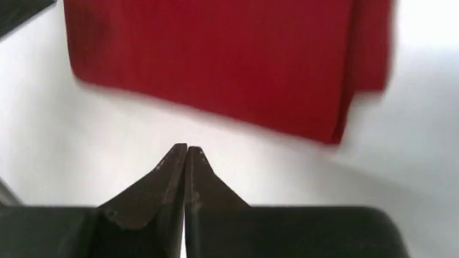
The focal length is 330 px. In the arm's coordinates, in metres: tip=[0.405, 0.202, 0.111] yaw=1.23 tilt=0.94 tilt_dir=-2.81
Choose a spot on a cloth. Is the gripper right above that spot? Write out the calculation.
Cloth: pixel (246, 14)
Spot straight below the gripper: (279, 123)
Offset right in the picture: about -0.023 m
Offset up in the picture: about 0.068 m
Picture right, in the arm's axes = (cos(yaw), sin(yaw)) = (cos(1.23), sin(1.23)) = (0.334, 0.942)
Picture up, in the arm's axes = (-sin(yaw), cos(yaw)) = (-0.942, 0.334)
Move = offset right * picture right + offset up * picture up = -0.023 * (0.334, 0.942) + 0.068 * (-0.942, 0.334) = (-0.072, 0.001) m
Target = tip + move = (0.405, 0.202) + (-0.072, 0.001) = (0.333, 0.203) m
Distance to move = sqrt((-0.072)^2 + 0.001^2) = 0.072 m
Lined up (within 0.02 m)? 0.072 >= 0.02, so no
